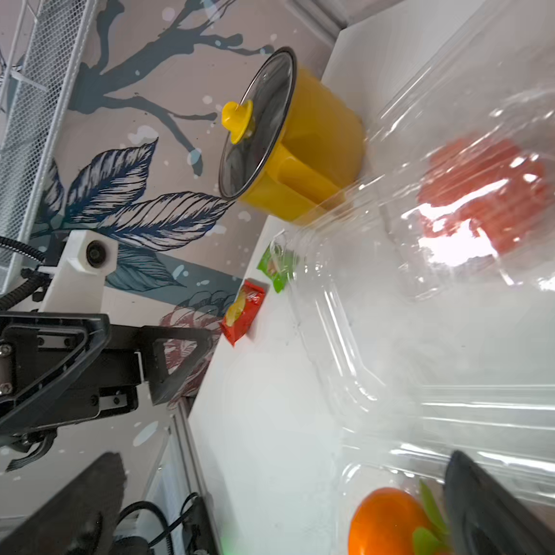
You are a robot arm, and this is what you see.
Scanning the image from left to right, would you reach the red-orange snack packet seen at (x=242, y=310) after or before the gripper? Before.
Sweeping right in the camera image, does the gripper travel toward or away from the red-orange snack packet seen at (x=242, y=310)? Away from.
